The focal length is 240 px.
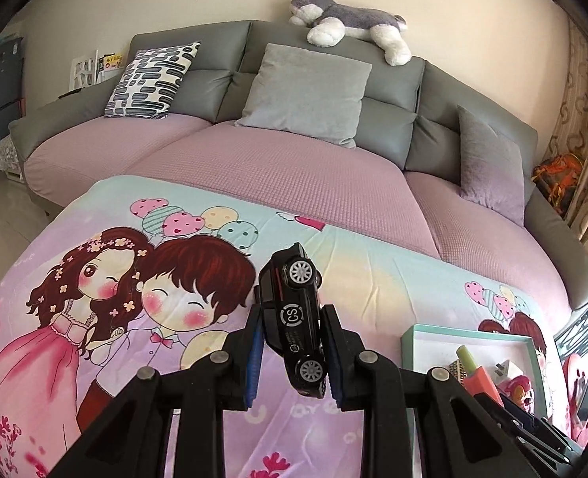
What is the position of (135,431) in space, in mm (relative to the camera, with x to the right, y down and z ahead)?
(-41, 49, 38)

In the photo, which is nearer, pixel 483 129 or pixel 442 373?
pixel 442 373

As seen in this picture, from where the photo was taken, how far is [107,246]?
0.264 meters

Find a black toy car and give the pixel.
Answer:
(295, 318)

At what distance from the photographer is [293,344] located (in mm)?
97

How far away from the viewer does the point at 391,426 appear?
1.74 inches

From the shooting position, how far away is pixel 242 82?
0.850 m

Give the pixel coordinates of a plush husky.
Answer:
[351, 21]

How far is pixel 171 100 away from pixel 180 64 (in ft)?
0.540

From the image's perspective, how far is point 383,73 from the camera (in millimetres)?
769

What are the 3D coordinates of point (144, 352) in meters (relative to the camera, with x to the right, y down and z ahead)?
(-0.152, 0.113, 0.193)

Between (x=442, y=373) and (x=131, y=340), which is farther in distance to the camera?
(x=131, y=340)

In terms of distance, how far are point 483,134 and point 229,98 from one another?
1.042m

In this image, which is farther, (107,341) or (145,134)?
(145,134)

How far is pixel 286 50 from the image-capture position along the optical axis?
27.84 inches

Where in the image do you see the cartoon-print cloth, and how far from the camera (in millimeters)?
(94, 294), 214 millimeters

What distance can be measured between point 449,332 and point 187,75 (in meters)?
1.218

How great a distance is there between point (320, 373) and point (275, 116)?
77.5cm

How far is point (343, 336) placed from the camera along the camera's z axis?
8.8cm

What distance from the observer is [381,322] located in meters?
0.277
